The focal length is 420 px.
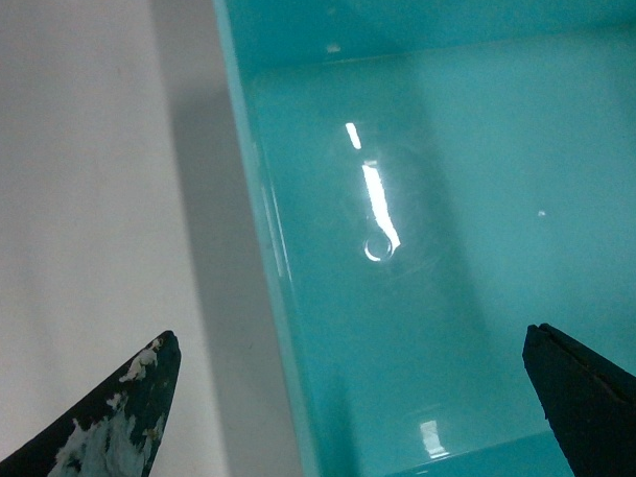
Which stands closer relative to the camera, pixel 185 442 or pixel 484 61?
pixel 185 442

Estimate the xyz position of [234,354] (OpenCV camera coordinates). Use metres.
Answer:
(-0.040, 0.055, 0.199)

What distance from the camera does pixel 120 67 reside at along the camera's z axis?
230 millimetres

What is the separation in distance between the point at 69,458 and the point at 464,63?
10.21 inches

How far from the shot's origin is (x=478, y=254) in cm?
22.4

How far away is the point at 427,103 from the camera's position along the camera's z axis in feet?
0.785

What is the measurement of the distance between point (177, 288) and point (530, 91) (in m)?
0.228

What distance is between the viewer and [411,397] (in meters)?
0.196

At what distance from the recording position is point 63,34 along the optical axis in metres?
0.231

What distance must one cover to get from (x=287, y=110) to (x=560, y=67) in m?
0.169

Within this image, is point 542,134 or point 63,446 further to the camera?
point 542,134

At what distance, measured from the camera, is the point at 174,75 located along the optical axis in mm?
230

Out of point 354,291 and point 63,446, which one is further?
point 354,291

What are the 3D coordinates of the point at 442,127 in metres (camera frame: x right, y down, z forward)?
(0.070, -0.062, 0.238)

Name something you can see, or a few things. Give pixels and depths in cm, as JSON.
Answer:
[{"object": "tabletop", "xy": [71, 197], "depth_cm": 20.9}]

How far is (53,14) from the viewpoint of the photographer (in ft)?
0.768

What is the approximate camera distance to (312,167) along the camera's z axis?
8.77 inches

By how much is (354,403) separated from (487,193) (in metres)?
0.133
